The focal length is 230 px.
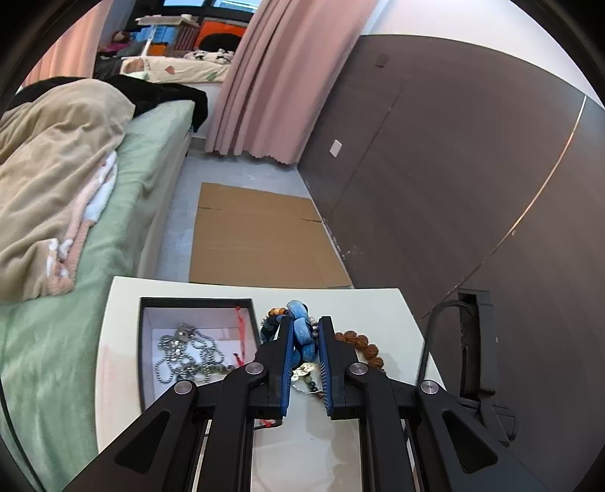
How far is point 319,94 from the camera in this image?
3.750 feet

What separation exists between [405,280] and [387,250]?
0.140 metres

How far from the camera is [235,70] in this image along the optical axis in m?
0.903

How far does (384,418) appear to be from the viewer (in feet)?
0.172

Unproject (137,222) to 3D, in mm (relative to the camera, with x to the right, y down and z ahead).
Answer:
(-303, -74, 340)

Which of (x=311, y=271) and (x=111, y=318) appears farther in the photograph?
(x=311, y=271)

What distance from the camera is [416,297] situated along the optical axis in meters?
0.694

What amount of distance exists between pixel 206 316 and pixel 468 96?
899mm

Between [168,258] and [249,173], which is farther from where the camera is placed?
[249,173]

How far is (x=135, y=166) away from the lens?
35.4 cm

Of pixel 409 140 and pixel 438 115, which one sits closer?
pixel 438 115

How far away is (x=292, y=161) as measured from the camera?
149.5 cm

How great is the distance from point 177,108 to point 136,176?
0.553 m

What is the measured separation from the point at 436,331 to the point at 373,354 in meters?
0.481

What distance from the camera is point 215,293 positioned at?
24.9 cm

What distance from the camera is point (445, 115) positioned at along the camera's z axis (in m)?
0.564

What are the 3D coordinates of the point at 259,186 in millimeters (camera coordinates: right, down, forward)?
(-255, -441, 1269)

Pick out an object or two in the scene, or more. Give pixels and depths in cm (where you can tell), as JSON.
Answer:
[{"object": "black box", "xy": [197, 302], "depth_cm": 18.0}, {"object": "blue flower bracelet", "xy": [300, 333]}]
